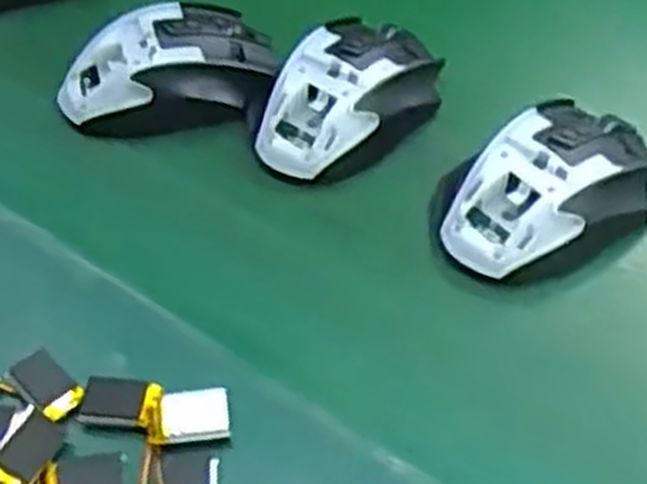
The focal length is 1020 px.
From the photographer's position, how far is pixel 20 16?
2.018 ft

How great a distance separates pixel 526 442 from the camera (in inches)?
16.16

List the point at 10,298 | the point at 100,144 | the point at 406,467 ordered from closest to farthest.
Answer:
the point at 406,467
the point at 10,298
the point at 100,144

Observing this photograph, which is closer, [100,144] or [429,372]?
[429,372]

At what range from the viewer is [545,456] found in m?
0.41

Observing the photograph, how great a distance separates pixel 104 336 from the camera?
43.6cm

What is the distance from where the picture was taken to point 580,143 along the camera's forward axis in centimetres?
47.6

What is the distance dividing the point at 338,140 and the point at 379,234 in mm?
54

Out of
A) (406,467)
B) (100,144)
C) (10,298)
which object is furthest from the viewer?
(100,144)

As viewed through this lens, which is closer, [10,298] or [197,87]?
[10,298]

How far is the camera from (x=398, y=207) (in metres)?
0.50

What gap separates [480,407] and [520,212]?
100 mm

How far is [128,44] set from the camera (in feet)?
1.73

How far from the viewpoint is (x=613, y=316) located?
45.3cm

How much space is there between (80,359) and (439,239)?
0.17 meters

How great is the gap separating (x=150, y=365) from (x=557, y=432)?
0.552ft

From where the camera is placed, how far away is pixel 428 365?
0.43 m

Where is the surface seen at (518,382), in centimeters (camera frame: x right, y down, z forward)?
(7.9, 5.7, 42.8)

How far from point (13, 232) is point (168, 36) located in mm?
138

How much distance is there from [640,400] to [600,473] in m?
0.04

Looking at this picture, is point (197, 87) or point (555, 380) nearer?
point (555, 380)

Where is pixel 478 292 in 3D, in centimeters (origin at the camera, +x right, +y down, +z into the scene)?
(6.8, 2.2, 45.6)

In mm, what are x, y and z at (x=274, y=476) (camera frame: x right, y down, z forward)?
(-19, 91, 399)
